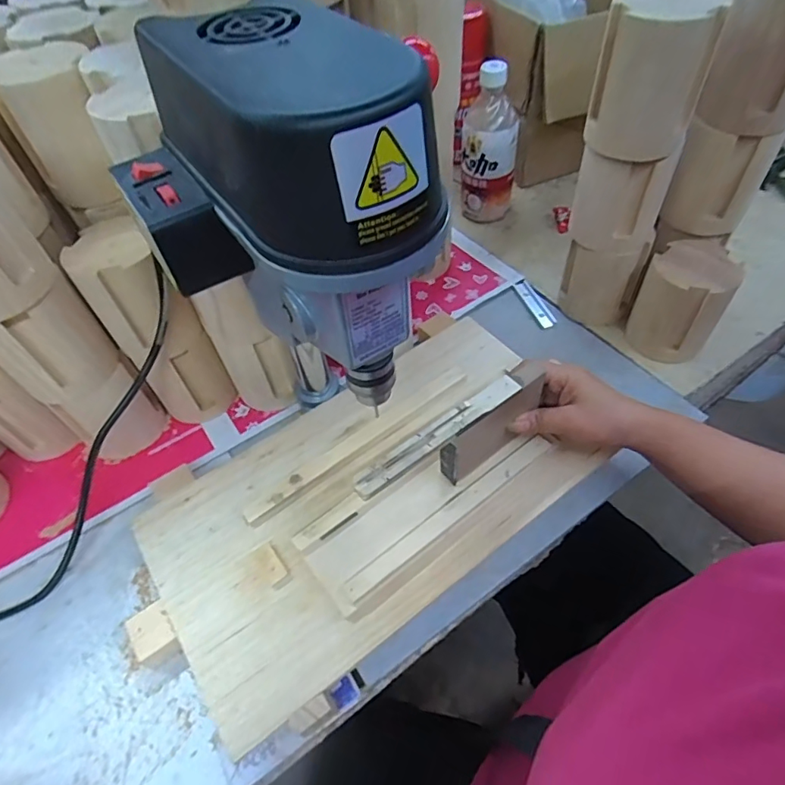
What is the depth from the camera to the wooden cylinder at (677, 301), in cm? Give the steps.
Edge pixels: (716, 240), (645, 358)
Physical size across the view ≈ 14.1 cm
Size in the image = √((716 − 645)² + (358 − 240)²) = 138 px
Focal length ≈ 510 px
Depth = focal length × physical size / size in the image = 510 × 14.1 / 138 = 52.1 cm
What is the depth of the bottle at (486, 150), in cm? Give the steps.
Edge pixels: (498, 58), (480, 223)
Physical size across the view ≈ 21.1 cm
Size in the image = √((498 − 480)² + (223 − 58)²) = 166 px
Depth = focal length × physical size / size in the image = 510 × 21.1 / 166 = 64.8 cm
